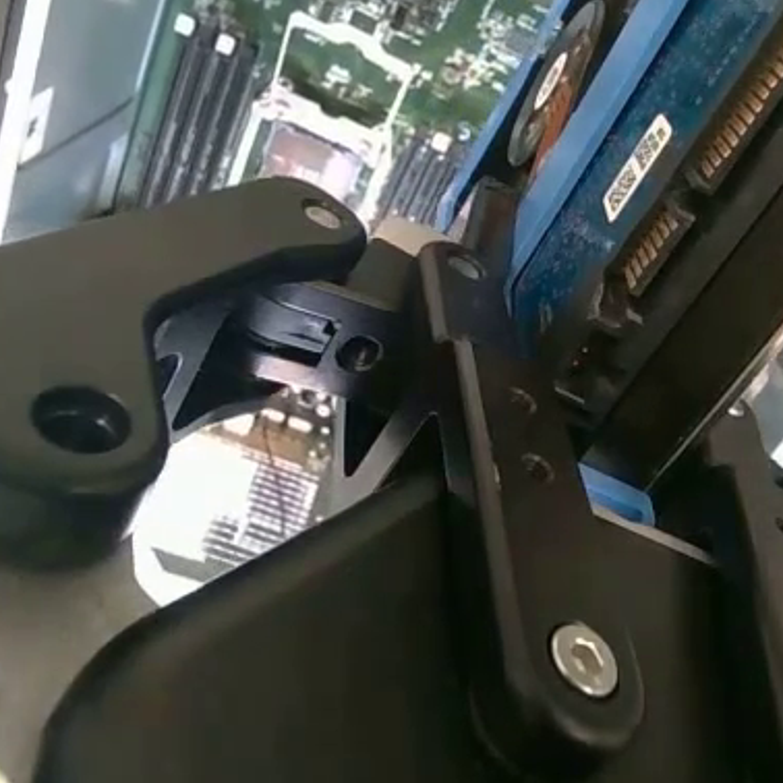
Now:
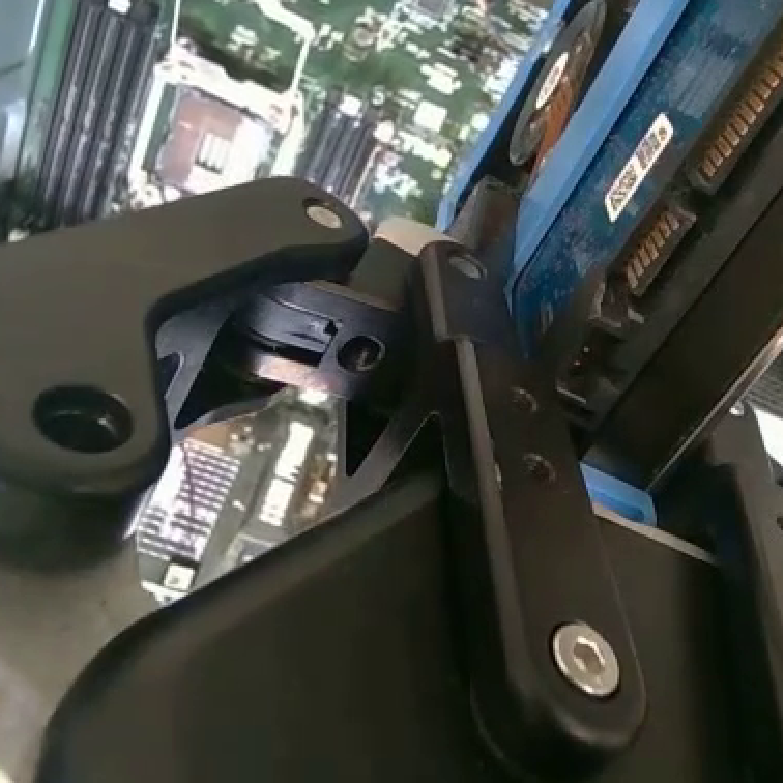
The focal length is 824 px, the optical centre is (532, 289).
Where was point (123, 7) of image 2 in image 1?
[228, 49]
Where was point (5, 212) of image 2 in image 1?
hidden
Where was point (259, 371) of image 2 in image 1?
on the gripper
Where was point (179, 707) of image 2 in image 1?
on the gripper
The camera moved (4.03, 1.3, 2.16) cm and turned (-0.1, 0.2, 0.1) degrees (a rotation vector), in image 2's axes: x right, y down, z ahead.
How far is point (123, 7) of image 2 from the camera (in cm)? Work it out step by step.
In image 1: (228, 49)
Lens distortion: small
Corrected for the turn = (228, 49) rotated by (0.1, -0.2, -0.1) degrees = (224, 48)
Parallax in x = 224 − 123 = 101 px
Pixels from centre = 224 − 532 = -308 px
Depth = (focal length × move right − pixels from centre × move ahead) / parallax = (824 × 4.03 − (-308) × 2.16) / 101 = (3320.72 − (-665.28)) / 101 = 3986 / 101 = 39.5 cm
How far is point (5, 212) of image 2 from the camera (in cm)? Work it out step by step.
In image 1: hidden, so can't triangulate
Depth by eye ≈ 44.9 cm
